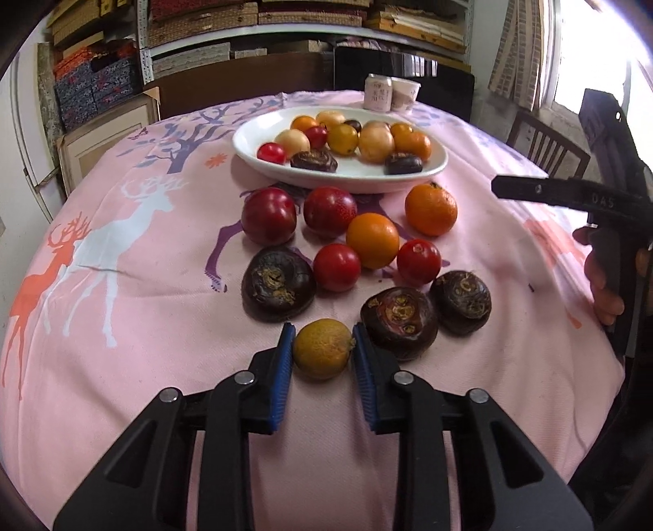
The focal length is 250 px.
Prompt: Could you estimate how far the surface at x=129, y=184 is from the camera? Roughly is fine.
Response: 243 mm

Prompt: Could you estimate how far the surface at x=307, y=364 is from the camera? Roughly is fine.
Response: 103 mm

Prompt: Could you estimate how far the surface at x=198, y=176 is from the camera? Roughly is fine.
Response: 255 mm

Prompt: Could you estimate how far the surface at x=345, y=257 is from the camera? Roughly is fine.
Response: 138 mm

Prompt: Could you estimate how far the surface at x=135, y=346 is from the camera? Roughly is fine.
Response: 115 mm

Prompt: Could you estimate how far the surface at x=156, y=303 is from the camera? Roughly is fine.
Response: 140 mm

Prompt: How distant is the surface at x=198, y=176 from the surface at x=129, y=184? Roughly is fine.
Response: 107 mm

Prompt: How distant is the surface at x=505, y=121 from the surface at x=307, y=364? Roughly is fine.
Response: 1798 mm

